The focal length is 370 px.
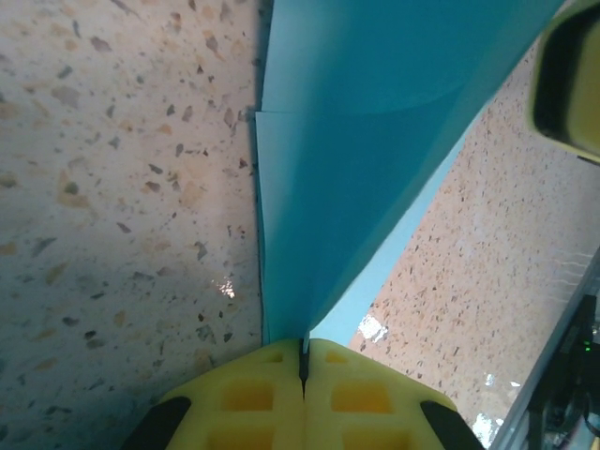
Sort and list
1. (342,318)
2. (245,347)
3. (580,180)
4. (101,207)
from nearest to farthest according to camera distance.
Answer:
(101,207)
(245,347)
(342,318)
(580,180)

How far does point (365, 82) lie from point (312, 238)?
42 mm

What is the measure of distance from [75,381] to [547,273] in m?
0.314

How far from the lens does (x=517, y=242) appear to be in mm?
216

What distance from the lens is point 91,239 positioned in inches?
2.37

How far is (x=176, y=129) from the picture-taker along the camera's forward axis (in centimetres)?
6.8

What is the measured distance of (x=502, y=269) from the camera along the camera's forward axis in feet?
0.666

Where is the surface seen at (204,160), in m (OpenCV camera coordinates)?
(-0.019, -0.013, 0.073)

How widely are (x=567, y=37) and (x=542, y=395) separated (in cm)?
33.2

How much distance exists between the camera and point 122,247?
0.064m

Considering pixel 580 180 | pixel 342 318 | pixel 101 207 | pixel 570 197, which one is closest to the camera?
pixel 101 207

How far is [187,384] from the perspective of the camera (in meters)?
0.068

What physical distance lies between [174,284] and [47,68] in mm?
41

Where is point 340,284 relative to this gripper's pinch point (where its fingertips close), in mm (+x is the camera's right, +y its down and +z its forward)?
(10, -18, 4)

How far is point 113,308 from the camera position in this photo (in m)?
0.064

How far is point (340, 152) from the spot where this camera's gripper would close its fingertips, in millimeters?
53

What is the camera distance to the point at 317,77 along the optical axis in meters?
0.087

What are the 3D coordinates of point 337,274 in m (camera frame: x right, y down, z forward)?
(0.010, 0.013, 0.096)

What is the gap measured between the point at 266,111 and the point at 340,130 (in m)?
0.021

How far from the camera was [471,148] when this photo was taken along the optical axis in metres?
0.157

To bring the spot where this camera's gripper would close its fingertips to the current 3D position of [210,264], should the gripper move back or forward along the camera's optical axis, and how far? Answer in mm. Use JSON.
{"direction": "back", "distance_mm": 17}

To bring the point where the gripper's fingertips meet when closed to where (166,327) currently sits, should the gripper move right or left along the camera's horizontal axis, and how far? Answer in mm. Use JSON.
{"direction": "left", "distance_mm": 27}

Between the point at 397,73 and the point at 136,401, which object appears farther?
the point at 397,73

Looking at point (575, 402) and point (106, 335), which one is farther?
point (575, 402)

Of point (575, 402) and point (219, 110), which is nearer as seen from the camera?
point (219, 110)

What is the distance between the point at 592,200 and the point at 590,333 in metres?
0.134

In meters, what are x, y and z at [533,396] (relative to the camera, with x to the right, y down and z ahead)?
(0.187, 0.137, 0.288)
